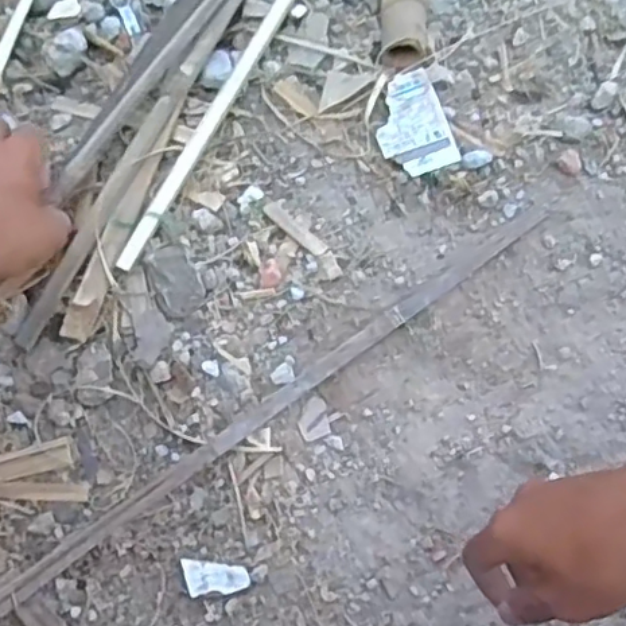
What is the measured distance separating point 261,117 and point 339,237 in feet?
0.410

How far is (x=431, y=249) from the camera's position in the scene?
616 millimetres

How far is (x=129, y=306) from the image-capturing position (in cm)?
58.1

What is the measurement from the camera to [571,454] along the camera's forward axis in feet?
1.874

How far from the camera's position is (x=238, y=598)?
54.0 cm

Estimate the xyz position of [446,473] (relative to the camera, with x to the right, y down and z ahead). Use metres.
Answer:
(0.099, 0.119, 0.567)

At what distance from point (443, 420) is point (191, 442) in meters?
0.191

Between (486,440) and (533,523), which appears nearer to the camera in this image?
(533,523)

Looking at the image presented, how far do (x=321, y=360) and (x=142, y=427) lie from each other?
5.75 inches

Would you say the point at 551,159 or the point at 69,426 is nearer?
the point at 69,426

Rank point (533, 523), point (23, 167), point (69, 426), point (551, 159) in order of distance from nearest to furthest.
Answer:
1. point (533, 523)
2. point (23, 167)
3. point (69, 426)
4. point (551, 159)

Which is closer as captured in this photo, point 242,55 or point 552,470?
point 552,470

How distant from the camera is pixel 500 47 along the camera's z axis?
0.650 metres

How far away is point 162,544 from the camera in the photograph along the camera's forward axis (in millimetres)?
554

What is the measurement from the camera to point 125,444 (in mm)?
569

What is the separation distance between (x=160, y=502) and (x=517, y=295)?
0.319 metres

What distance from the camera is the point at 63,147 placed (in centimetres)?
62.3

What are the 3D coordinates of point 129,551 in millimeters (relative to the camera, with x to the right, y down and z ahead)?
(-134, 174, 551)

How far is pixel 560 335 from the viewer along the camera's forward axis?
0.594 m

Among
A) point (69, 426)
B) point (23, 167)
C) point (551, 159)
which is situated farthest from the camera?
point (551, 159)

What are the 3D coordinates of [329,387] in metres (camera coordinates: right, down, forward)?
(0.012, 0.057, 0.582)

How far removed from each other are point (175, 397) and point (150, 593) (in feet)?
0.462

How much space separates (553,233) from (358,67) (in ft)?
0.703
